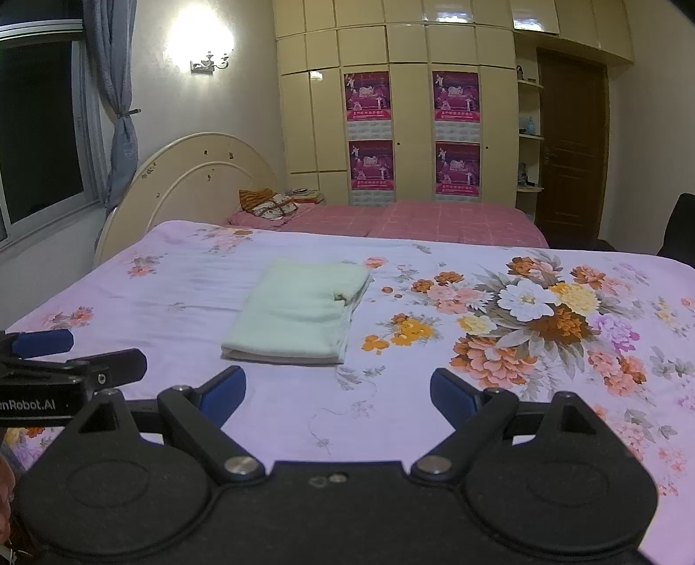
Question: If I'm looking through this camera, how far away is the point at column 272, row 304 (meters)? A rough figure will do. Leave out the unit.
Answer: 0.53

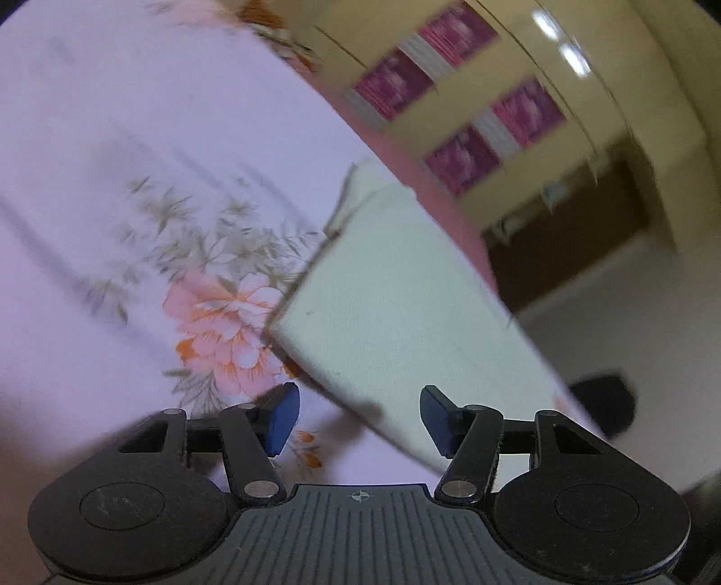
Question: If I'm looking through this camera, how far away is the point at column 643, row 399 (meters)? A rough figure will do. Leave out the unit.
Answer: 1.75

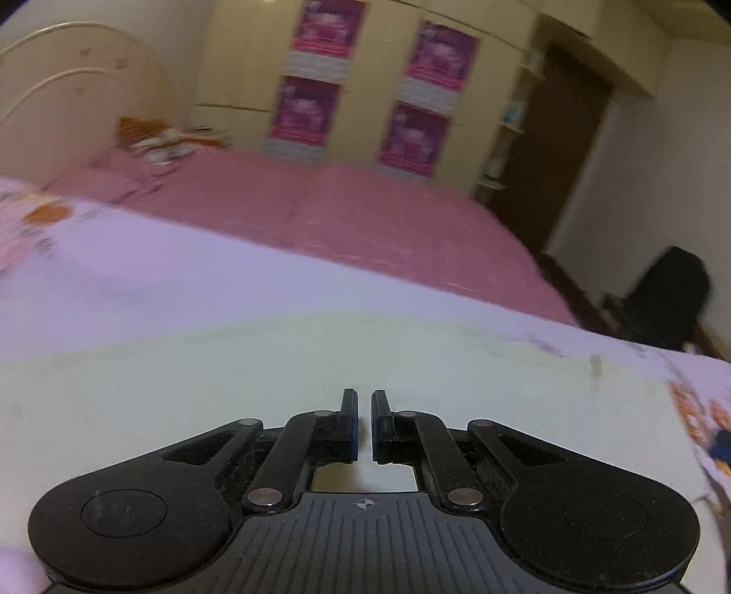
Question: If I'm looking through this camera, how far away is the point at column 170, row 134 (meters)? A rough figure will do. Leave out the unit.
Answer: 1.26

